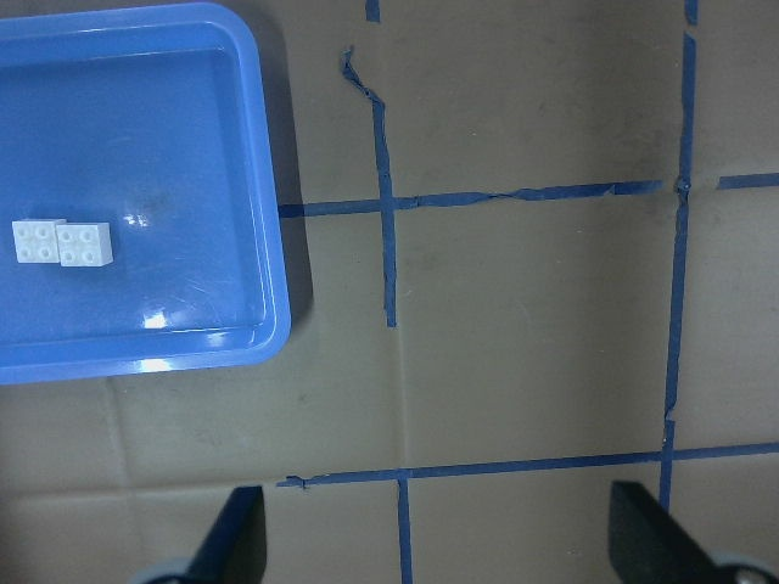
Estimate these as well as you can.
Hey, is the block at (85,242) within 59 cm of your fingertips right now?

Yes.

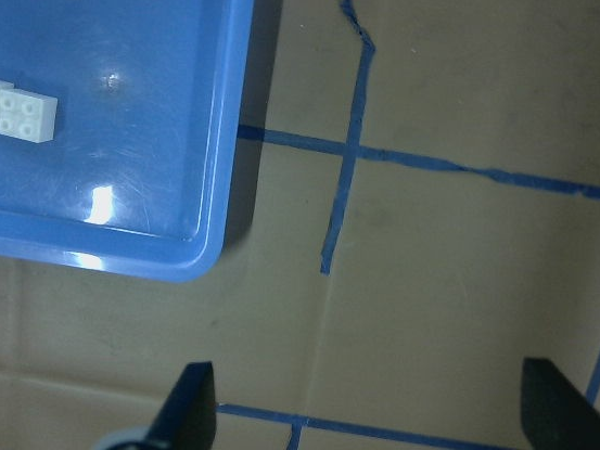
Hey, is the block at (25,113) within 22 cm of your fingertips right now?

No.

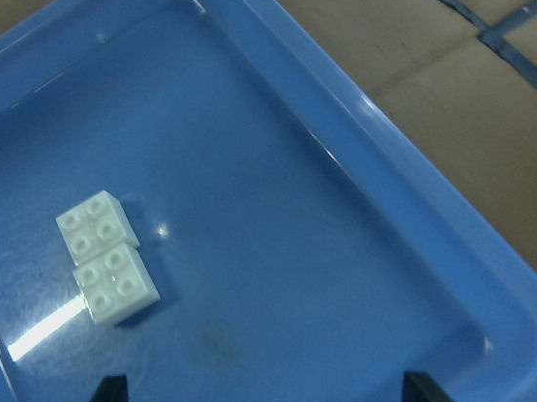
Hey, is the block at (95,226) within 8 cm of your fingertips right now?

No.

